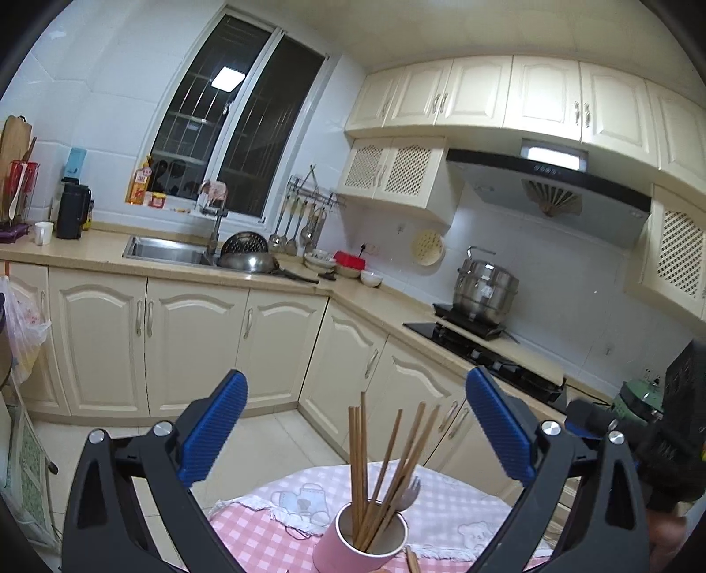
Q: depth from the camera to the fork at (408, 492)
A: 23.7 centimetres.
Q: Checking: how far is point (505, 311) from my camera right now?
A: 105.8 centimetres.
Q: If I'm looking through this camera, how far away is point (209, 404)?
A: 8.1 centimetres.
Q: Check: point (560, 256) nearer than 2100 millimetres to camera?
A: Yes.
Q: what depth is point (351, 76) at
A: 147.4 centimetres.
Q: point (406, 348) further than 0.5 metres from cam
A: Yes.
